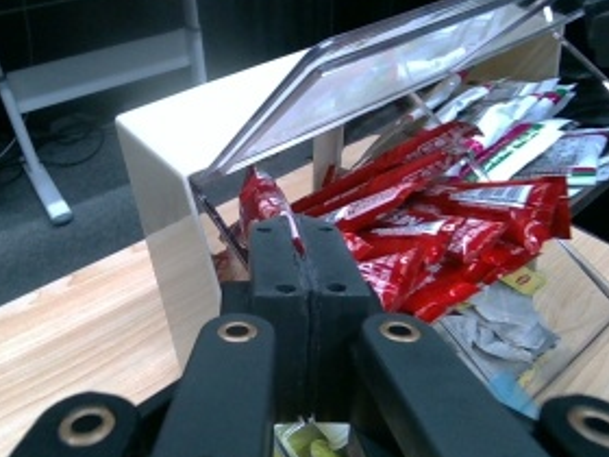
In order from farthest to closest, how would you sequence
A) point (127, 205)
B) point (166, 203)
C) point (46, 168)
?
point (46, 168) → point (127, 205) → point (166, 203)

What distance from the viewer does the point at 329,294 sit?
0.270 feet

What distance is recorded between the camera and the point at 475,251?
18.9 cm

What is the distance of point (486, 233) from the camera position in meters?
0.193

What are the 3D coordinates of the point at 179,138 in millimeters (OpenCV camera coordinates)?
(-51, -36, 186)

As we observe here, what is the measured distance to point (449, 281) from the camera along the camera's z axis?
0.183 meters

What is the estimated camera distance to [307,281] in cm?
9.0

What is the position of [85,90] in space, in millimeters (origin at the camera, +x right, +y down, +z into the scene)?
(-836, -530, 1715)

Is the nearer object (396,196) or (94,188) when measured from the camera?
(396,196)

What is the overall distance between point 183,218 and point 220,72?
7.201 feet

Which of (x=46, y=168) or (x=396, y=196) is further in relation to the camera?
(x=46, y=168)

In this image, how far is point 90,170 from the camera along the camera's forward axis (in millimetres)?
1748

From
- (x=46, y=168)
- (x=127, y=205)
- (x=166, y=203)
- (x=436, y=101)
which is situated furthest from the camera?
(x=46, y=168)

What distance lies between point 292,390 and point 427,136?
16.8 cm

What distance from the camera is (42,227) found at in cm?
148.8

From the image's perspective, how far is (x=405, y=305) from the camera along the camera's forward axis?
0.171 metres

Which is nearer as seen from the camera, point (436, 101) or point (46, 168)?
point (436, 101)

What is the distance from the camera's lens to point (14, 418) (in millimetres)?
344

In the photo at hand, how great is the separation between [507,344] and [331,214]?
0.194m

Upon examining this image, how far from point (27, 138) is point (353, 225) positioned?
1.743 m

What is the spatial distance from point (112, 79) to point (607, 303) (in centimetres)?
182.6

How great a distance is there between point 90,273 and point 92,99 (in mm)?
1907

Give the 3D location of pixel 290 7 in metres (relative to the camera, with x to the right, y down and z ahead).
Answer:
(-0.069, -0.998, 2.137)
